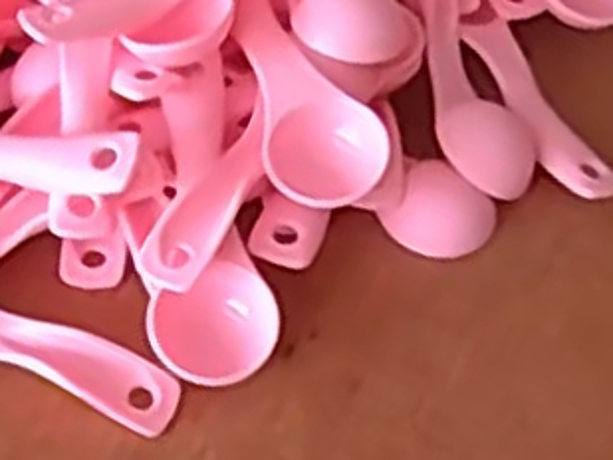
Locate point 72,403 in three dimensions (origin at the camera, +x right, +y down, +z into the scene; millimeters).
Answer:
(-66, 49, 358)

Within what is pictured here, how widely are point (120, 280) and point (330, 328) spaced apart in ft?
0.215

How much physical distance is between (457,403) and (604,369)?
4.6 cm

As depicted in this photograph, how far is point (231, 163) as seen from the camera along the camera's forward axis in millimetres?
376

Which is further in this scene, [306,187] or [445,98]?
[445,98]

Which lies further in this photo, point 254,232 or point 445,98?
point 445,98

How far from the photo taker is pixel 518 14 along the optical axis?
18.21 inches

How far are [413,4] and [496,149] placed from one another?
0.204 ft

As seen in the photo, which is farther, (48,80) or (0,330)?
(48,80)

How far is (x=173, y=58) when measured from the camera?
15.38 inches

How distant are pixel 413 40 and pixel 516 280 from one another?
0.297 ft

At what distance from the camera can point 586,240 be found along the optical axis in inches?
16.15

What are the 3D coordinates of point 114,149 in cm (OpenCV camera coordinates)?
(-5.5, -2.3, 36.4)

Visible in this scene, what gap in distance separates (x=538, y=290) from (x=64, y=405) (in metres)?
0.146

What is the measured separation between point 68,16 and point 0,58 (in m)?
0.058

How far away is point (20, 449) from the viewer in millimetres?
350

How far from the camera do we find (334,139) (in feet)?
1.250

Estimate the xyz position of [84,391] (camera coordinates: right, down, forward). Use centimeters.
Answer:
(-6.2, 4.5, 35.8)

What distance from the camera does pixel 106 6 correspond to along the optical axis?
389 millimetres

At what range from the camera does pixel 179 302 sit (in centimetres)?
36.0

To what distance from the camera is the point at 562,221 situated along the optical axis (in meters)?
0.414
